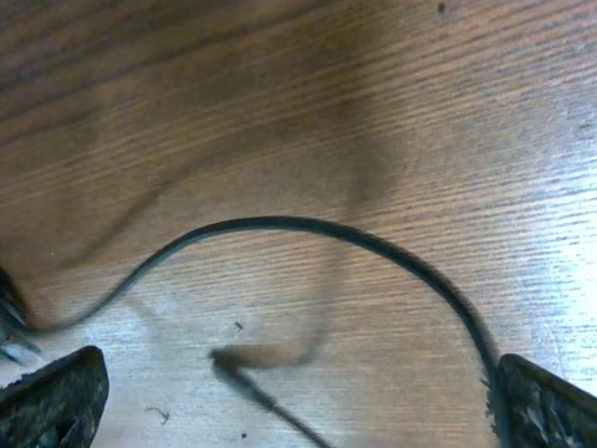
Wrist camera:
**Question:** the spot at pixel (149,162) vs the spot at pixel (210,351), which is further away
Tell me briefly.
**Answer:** The spot at pixel (210,351).

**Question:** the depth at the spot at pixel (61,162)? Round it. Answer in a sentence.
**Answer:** It's about 17 centimeters away.

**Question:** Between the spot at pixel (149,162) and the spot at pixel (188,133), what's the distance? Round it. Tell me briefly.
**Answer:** ~2 centimeters

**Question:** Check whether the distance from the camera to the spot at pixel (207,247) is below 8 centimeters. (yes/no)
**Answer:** no

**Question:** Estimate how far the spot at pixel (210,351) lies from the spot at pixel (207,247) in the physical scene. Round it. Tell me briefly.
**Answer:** roughly 6 centimeters

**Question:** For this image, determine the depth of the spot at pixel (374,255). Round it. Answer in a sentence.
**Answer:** Its depth is about 15 centimeters.

